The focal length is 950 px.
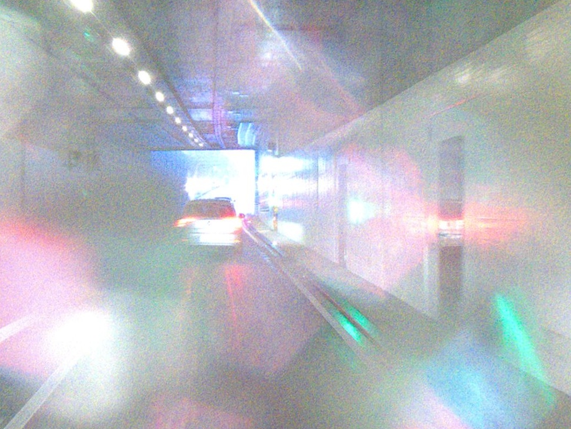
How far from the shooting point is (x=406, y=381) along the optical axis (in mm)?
8363

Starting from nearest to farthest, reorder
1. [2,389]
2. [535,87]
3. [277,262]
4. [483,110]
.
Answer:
[2,389], [535,87], [483,110], [277,262]

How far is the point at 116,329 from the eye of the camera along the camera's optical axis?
35.1 ft

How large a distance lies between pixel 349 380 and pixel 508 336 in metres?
1.99

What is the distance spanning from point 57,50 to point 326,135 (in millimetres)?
7275

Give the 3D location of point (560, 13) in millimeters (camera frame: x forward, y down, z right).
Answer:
(7991, -1565, 2229)

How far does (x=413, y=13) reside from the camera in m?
14.0

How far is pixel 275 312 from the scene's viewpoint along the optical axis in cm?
1316

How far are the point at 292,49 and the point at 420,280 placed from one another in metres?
11.6

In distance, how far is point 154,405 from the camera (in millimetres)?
6998

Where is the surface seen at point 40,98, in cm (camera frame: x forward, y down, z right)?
(3284, -391, -866)

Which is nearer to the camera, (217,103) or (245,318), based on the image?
(245,318)

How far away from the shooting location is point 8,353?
890 centimetres

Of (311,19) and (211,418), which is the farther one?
(311,19)

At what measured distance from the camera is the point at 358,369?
875 centimetres

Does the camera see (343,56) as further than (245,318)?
Yes

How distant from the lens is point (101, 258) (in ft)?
75.1

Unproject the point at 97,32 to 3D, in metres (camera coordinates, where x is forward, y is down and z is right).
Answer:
(20.55, -3.83, -4.12)

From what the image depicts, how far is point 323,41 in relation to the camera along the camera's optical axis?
2276 centimetres

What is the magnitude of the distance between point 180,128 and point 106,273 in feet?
110

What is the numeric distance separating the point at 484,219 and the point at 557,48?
262 cm

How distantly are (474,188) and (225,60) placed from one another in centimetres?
1489

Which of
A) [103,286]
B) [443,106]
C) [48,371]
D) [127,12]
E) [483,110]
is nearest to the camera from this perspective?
[48,371]
